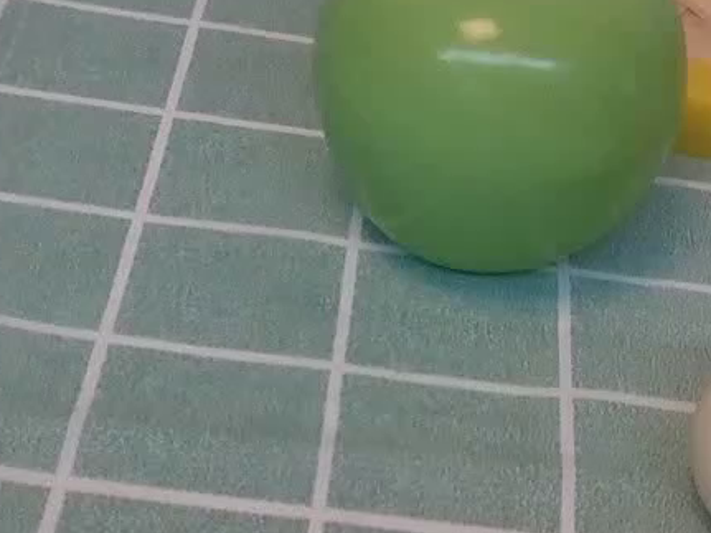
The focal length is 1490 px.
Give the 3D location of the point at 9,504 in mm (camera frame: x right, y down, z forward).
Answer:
(-62, 42, 265)

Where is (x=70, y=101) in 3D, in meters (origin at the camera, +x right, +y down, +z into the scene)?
(-0.067, -0.038, 0.357)

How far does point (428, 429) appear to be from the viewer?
29.0 centimetres

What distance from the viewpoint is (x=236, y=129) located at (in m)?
0.357

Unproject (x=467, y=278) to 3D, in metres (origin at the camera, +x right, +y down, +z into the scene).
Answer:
(0.024, 0.003, 0.325)

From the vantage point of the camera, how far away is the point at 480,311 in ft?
1.043

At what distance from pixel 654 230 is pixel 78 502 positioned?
15.1 centimetres

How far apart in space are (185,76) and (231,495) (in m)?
0.134

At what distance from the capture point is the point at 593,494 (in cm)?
28.2

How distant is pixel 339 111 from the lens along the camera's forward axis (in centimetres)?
30.3

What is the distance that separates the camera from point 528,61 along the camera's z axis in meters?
0.282

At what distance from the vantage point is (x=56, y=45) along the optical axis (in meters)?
0.374

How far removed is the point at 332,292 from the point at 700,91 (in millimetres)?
108

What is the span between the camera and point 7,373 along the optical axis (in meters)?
0.289

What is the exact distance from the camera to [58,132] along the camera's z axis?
348mm

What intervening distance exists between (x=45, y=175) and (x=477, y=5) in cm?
10.8

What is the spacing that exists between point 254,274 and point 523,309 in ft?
0.190

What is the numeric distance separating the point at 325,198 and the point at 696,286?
0.281 feet
